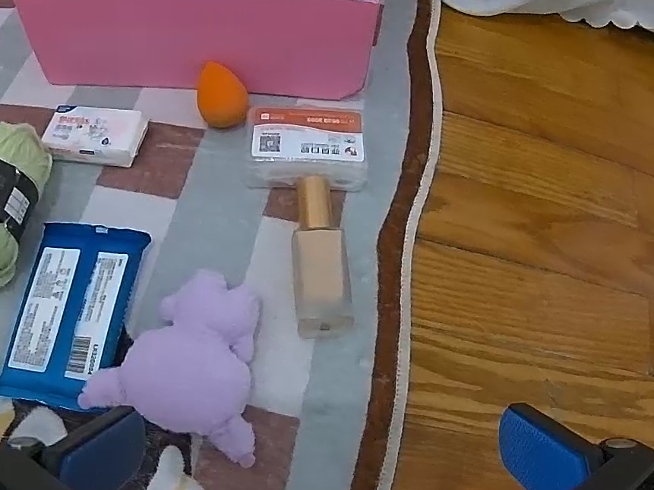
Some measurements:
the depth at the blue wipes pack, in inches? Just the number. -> 13.5
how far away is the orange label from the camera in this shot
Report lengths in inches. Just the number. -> 15.3
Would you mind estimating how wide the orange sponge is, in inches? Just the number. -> 1.5
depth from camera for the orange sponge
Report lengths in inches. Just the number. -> 15.4
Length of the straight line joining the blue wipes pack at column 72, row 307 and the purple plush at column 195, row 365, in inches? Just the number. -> 3.8
